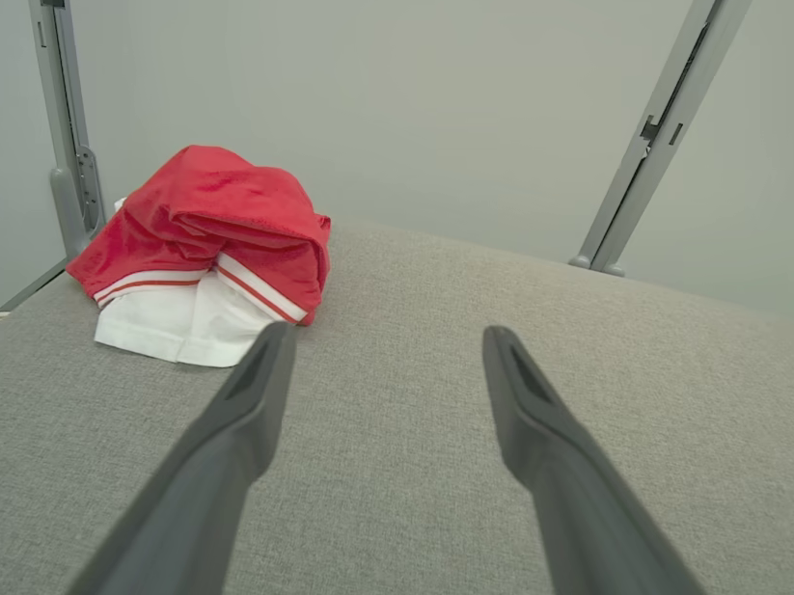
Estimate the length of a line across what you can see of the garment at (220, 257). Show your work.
Physical span ~ 16.3 cm
Edge pixels: (120, 347), (300, 187)
Span in pixels = sqrt((300 - 120)**2 + (347 - 187)**2) = 241 px
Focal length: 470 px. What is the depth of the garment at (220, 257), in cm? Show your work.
Depth = focal length * physical span / span in pixels = 470 * 16.3 / 241 = 31.8 cm
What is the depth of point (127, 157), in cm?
89.8
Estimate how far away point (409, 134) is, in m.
0.809
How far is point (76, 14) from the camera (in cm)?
76.4
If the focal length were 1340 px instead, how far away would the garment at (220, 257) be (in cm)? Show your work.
Depth = focal length * physical span / span in pixels = 1340 * 16.3 / 241 = 90.6 cm
